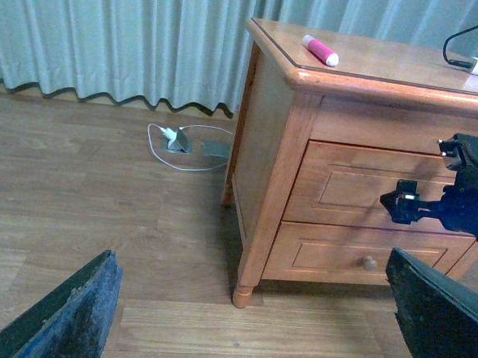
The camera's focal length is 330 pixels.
In the wrist view, how should the gripper be shifted to sit in line with the pink marker at (321, 50) (centimetres)? Just the number. Use signs: + is right and down.

(+13, -3)

